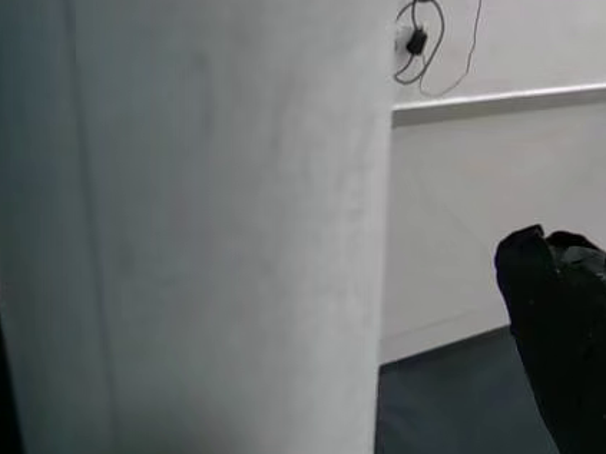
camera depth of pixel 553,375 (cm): 8.2
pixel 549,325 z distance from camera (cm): 8.3
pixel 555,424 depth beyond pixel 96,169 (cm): 3.6
